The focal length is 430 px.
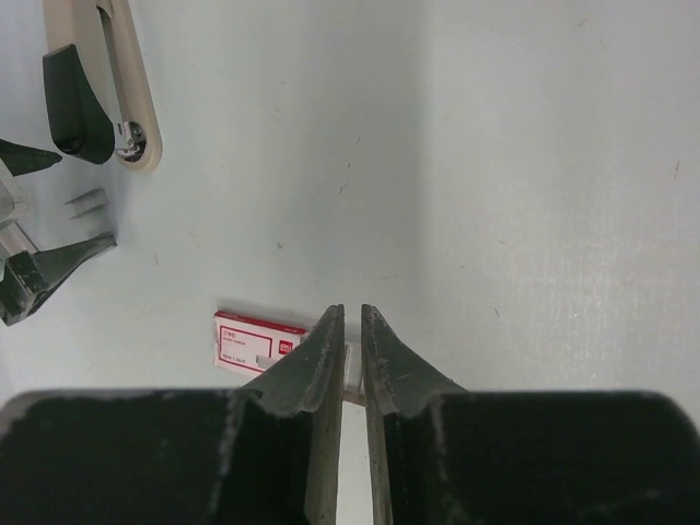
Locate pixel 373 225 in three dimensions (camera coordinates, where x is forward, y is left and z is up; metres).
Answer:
(0.264, -0.011, 0.024)

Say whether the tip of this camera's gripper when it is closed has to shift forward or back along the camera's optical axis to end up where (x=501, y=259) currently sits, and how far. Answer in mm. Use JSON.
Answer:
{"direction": "forward", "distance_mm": 94}

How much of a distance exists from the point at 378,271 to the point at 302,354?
0.172 meters

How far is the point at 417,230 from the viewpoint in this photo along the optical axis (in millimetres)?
256

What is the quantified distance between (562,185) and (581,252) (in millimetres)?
38

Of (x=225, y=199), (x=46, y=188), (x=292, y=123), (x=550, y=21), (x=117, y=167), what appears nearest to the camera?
(x=550, y=21)

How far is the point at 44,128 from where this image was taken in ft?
1.096

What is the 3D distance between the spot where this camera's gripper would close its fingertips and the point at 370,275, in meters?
0.121

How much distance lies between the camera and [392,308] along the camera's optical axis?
26.9cm

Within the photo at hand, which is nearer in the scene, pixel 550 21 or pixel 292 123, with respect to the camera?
pixel 550 21

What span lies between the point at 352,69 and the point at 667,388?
0.251 m

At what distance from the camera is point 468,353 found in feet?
0.848

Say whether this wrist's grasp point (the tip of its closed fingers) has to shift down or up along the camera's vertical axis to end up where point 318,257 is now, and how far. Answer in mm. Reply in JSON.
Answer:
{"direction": "up", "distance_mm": 22}

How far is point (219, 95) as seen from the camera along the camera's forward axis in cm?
28.2

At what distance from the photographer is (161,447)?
32 mm

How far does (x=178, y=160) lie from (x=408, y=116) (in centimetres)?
16.5

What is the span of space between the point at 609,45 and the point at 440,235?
0.127 meters

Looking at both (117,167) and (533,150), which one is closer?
(533,150)

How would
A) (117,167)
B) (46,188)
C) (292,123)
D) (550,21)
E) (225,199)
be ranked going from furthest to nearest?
(46,188) → (117,167) → (225,199) → (292,123) → (550,21)

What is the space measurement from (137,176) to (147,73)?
0.072 meters

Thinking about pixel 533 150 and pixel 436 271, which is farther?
pixel 436 271

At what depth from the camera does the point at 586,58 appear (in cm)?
21.5

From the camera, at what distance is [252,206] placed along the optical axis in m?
0.288

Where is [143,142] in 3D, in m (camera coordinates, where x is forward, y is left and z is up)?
(0.296, 0.147, 0.086)

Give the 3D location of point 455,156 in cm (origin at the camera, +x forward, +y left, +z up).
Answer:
(24.2, -5.7, 6.2)

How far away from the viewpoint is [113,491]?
3.0 centimetres

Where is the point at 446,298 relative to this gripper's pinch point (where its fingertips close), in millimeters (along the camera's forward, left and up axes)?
(107, -56, -3)
